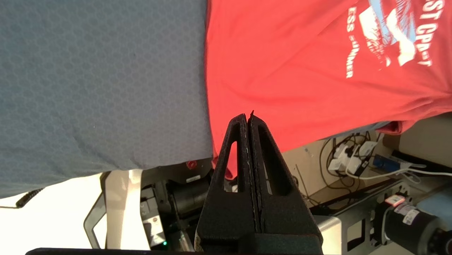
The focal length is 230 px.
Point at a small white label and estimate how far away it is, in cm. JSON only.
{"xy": [410, 216], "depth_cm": 43.3}
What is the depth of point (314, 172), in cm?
117.1
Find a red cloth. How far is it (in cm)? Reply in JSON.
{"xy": [334, 66], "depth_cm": 29.6}
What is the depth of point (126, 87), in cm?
21.3
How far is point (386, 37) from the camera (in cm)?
32.1
